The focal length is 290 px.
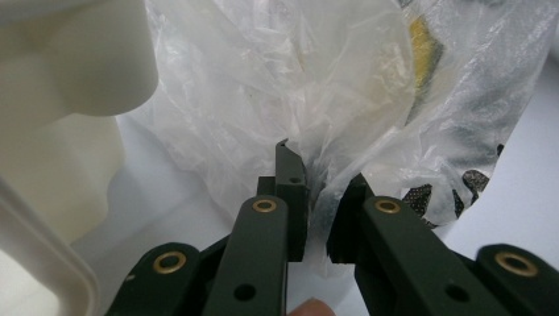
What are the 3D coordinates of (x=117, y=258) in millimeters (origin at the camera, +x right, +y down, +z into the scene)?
(-51, 32, 90)

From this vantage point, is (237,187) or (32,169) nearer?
(32,169)

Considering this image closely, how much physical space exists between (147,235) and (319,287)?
0.059 m

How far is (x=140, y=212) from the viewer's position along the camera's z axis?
0.326 ft

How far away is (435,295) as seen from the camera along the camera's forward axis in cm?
4.6

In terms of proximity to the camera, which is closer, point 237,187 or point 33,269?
point 33,269

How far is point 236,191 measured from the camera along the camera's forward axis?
0.325ft

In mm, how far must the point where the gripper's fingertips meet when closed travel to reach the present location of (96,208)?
71

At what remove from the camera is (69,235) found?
0.083 meters

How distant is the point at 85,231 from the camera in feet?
0.291

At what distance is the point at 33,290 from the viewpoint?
79mm

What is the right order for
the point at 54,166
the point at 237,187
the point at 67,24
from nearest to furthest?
1. the point at 67,24
2. the point at 54,166
3. the point at 237,187

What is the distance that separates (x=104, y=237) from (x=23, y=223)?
0.189 ft

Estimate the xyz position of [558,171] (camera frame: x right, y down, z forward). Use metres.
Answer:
(0.144, 0.007, 0.147)

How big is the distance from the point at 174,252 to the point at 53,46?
0.133 feet

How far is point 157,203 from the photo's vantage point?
4.04 inches

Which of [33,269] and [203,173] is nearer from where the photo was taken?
[33,269]

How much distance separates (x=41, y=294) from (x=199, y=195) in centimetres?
5.0

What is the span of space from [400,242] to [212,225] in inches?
2.25

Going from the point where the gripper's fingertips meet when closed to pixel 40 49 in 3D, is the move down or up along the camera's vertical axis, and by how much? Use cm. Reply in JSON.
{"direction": "up", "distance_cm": 2.2}

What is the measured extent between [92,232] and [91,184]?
2.4 cm

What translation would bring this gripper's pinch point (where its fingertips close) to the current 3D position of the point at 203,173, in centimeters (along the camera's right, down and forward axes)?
(-3.6, -0.2, -1.2)

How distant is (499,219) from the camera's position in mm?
127

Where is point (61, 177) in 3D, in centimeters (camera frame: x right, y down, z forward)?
(-4.9, 0.4, 6.3)

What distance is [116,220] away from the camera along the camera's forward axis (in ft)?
0.316

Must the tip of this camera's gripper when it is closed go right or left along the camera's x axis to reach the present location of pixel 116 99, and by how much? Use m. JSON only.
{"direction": "left", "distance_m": 0.039}

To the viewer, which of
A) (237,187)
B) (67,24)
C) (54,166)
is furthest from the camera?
(237,187)
